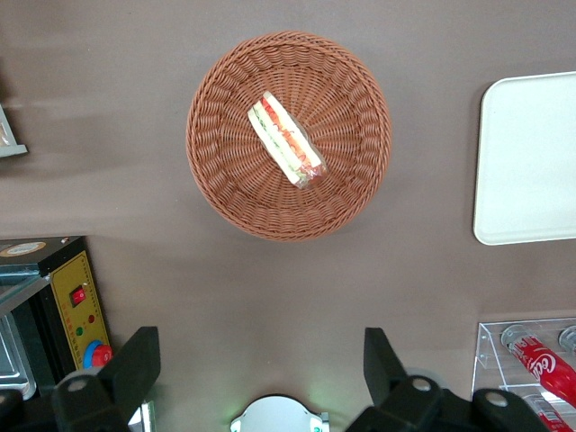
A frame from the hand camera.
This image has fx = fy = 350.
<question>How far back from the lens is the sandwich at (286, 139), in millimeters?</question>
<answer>457 millimeters</answer>
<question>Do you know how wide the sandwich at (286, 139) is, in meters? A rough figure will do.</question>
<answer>0.05 meters</answer>
